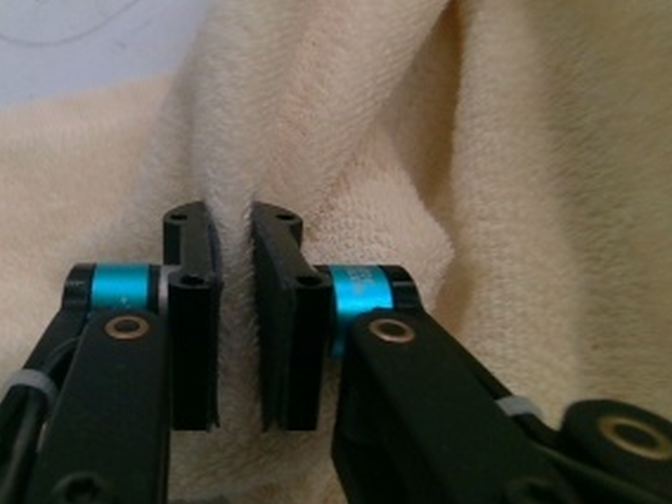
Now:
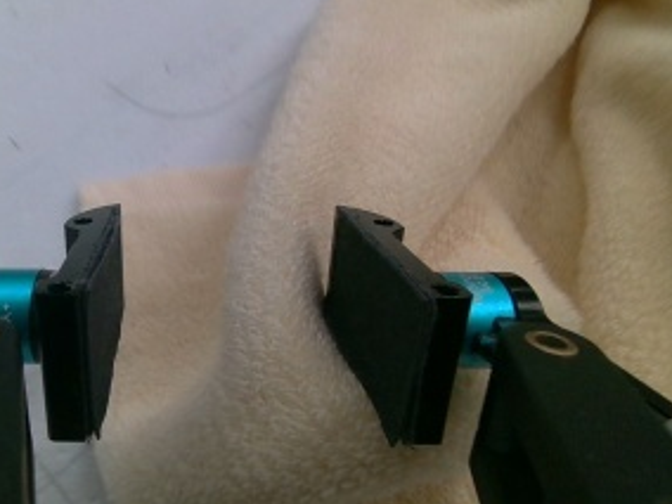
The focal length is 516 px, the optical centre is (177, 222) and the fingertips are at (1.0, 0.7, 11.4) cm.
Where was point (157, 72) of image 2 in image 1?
[25, 2]
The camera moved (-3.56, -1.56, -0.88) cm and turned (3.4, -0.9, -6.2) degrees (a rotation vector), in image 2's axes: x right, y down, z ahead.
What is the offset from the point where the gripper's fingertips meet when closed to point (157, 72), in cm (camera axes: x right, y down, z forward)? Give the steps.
In image 1: (25, 2)
Lens distortion: small
With the camera's turn undone = (25, 2) rotated by (-3.4, 0.9, 6.2) degrees = (60, 24)
Parallax in x = 60 − 157 = -97 px
Pixels from centre = 60 − 177 = -117 px
Depth = (focal length × move right − pixels from centre × move ahead) ÷ parallax = (516 × (-3.56) − (-117) × (-0.88)) ÷ (-97) = (-1836.96 − 102.96) ÷ (-97) = -1939.92 ÷ (-97) = 20.0 cm
Right of the camera = (x − centre x) × depth ÷ focal length = (157 − 177) × 20.0 ÷ 516 = -0.8 cm
Down from the camera = (y − centre y) × depth ÷ focal length = (72 − 222) × 20.0 ÷ 516 = -5.8 cm
Offset = (right, down, depth) − fingertips = (-0.8, -5.8, 20.0) − (1.0, 0.7, 11.4) = (-1.8, -6.5, 8.6) cm
Is that point where the fingertips would close? no
